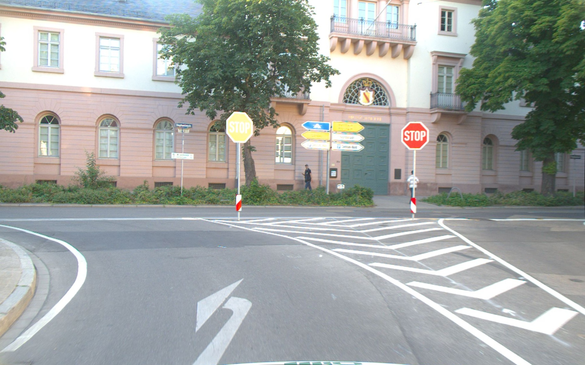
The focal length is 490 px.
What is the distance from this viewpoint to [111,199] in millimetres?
21755

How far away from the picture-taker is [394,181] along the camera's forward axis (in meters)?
32.3

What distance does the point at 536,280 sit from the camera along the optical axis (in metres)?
7.23

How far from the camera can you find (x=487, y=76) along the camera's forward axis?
28.0 metres

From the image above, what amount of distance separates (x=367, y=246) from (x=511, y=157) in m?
28.4

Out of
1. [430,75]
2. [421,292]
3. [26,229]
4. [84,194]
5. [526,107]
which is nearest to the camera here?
[421,292]

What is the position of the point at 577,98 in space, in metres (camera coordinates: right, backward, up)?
(15.63, -27.43, 4.31)

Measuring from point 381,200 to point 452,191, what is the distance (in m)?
4.03

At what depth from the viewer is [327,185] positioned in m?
30.8

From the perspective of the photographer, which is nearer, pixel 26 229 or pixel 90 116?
pixel 26 229

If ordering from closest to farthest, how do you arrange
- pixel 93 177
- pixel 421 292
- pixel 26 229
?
pixel 421 292
pixel 26 229
pixel 93 177

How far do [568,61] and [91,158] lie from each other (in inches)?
951

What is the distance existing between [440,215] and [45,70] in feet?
71.5

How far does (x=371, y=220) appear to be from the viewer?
15.8m

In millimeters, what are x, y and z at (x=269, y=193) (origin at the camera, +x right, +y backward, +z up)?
(-1330, -23883, -631)

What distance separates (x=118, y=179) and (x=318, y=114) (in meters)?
12.3

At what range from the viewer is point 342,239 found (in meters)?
11.3

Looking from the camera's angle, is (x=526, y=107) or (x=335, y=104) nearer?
(x=335, y=104)

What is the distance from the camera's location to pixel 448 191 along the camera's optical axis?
28830 millimetres

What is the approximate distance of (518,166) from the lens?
3509cm

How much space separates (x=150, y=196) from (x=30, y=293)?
1776 centimetres

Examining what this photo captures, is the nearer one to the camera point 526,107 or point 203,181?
point 203,181

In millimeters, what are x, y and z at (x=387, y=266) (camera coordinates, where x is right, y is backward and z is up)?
(1489, -8131, -1378)
